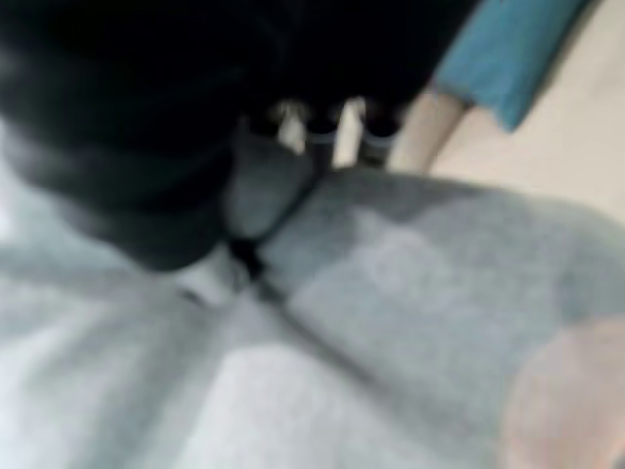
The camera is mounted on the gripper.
depth reading for the spot at pixel (135, 407): 89 mm
point-to-point distance the spot at pixel (135, 407)–the spot at pixel (601, 329): 123 mm
measured distance the spot at pixel (58, 364) to the spot at pixel (187, 393): 40 mm
the spot at pixel (601, 329) distance to camera: 74 mm
line length the spot at pixel (262, 446) to the spot at pixel (478, 313): 61 mm
the spot at pixel (478, 313) camera distance: 76 mm
the spot at pixel (262, 446) depth (from camera): 73 mm
